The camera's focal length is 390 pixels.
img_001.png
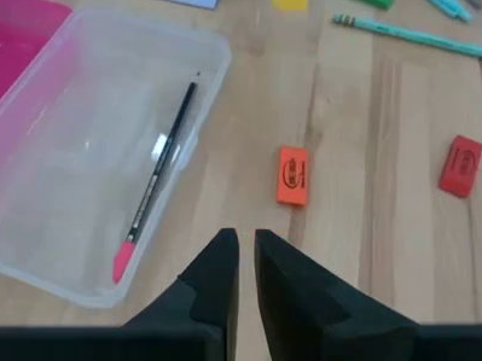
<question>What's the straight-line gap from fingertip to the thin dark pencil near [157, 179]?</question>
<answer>16.3 centimeters</answer>
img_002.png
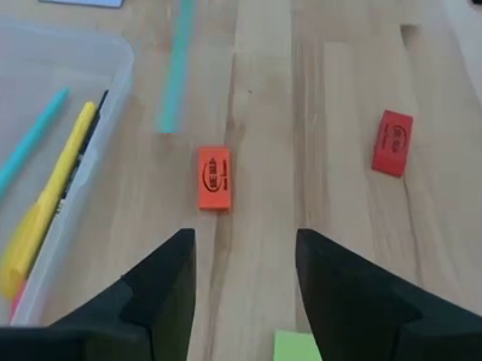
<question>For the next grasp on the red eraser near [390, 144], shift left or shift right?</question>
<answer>Right</answer>
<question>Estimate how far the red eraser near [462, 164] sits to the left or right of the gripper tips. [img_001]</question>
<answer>Right 16.7 centimeters</answer>
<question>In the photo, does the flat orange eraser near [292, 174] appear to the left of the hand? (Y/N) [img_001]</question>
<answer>N</answer>
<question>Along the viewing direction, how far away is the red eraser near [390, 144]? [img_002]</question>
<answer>25.9 centimeters</answer>
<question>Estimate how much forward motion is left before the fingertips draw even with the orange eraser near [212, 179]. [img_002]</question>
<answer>13.2 centimeters</answer>
